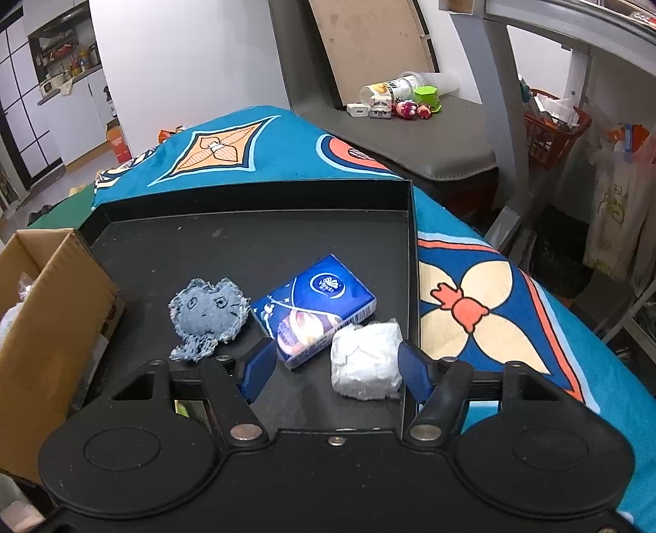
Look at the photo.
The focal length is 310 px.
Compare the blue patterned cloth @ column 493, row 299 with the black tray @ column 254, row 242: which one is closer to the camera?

The blue patterned cloth

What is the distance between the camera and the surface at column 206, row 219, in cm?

Approx. 29.8 centimetres

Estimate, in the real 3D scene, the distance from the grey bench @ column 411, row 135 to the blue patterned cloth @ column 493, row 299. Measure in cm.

Approx. 36.3 centimetres

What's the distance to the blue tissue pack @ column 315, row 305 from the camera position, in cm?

Approx. 19.0 centimetres

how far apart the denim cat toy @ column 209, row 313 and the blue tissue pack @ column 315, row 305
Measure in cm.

Approx. 7.6 centimetres

